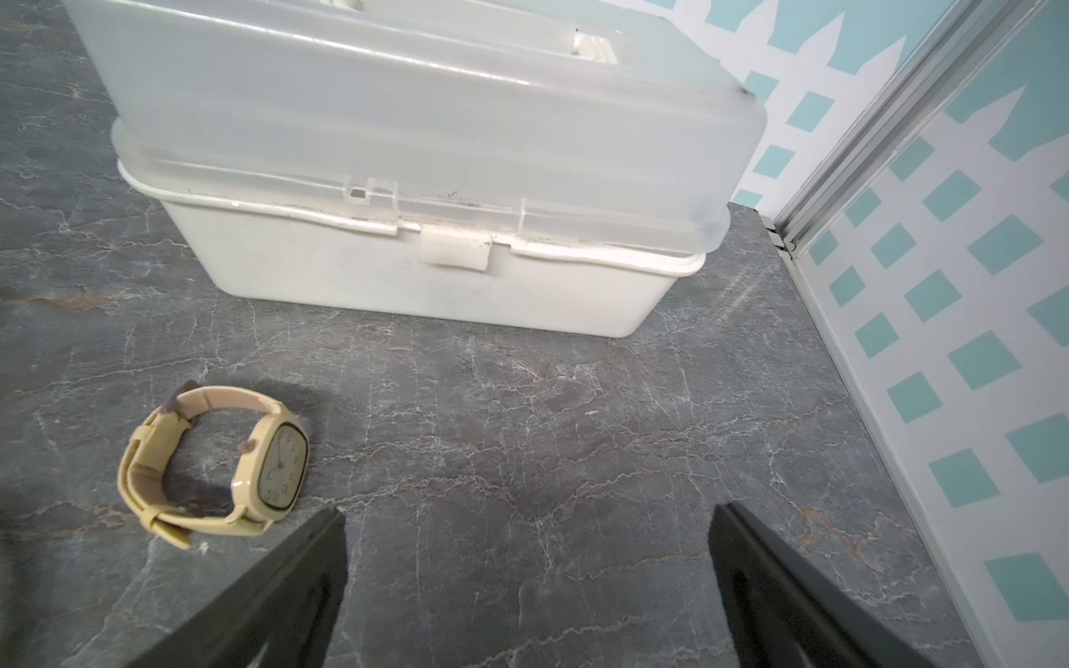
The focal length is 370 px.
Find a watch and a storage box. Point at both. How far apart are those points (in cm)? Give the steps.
Watch: at (272, 462), depth: about 13.9 cm
Storage box: at (447, 158), depth: about 15.7 cm
Offset in the image plane: about 12.8 cm
Depth offset = 15.7 - 13.9 = 1.8 cm
Straight-line distance = sqrt(offset in the image plane^2 + depth offset^2) = sqrt(12.8^2 + 1.8^2) = 12.9 cm
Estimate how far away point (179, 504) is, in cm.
14.4
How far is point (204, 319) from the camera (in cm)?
19.0
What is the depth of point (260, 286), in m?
0.20
